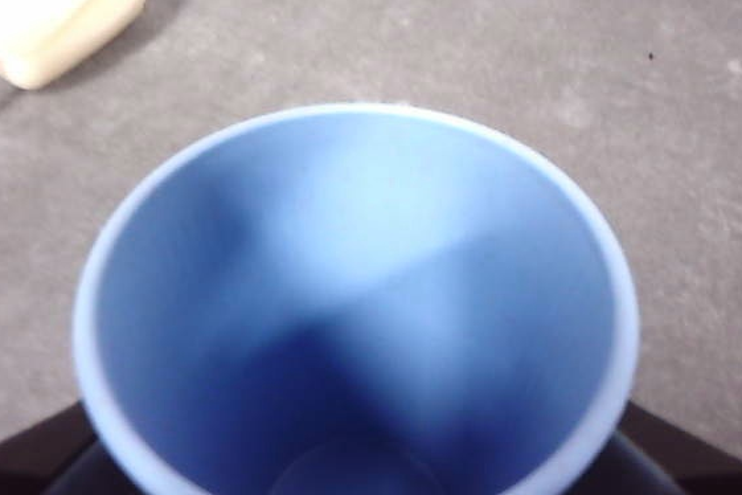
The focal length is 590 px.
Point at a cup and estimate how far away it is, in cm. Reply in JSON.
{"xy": [361, 320], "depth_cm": 13.5}
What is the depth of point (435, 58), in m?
0.281
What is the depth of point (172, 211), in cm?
9.7
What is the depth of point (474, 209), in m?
0.108
